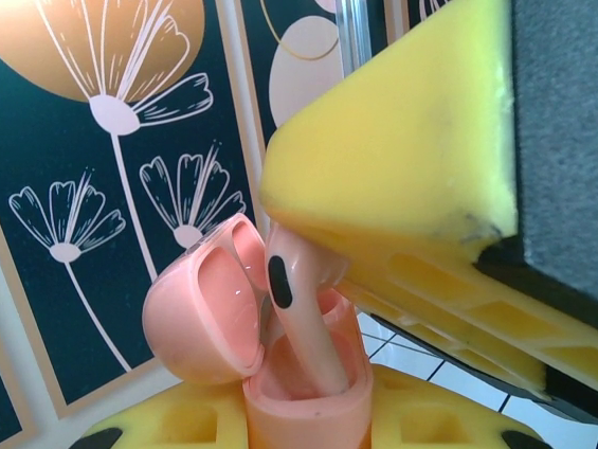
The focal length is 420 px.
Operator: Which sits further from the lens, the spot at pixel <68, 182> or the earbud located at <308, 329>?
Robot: The spot at pixel <68, 182>
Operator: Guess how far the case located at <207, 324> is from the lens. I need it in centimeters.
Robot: Around 6 cm
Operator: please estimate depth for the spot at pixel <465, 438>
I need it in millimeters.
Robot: Around 62 mm
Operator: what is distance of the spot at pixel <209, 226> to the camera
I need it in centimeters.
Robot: Around 58 cm
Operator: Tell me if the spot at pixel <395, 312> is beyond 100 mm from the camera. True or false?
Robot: False
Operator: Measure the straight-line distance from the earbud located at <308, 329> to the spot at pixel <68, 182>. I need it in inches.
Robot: Around 18 in
